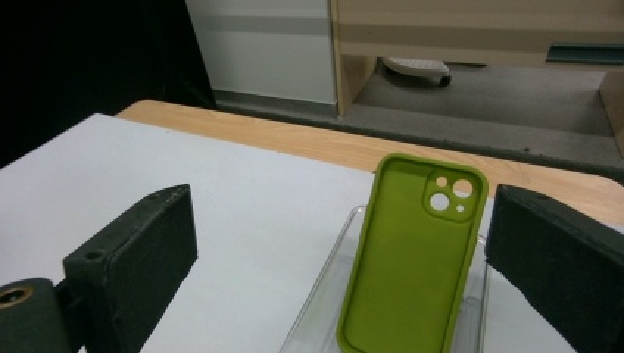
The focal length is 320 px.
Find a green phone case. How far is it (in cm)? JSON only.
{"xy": [430, 193], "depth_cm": 23.0}
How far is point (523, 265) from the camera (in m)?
0.08
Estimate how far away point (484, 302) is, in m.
0.25
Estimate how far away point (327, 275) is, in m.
0.29
